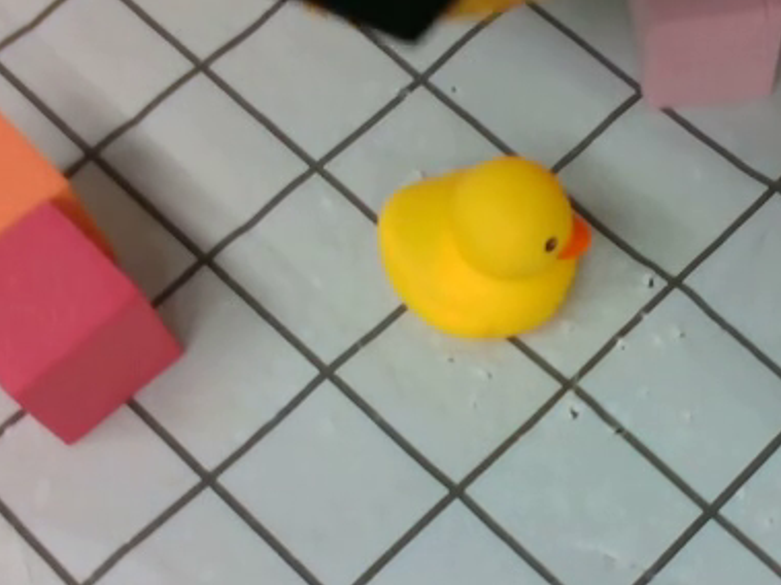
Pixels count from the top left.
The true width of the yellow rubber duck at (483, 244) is 0.051 meters.
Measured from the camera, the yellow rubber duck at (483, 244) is 0.292 meters away.
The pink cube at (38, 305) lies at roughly 0.289 meters from the camera.
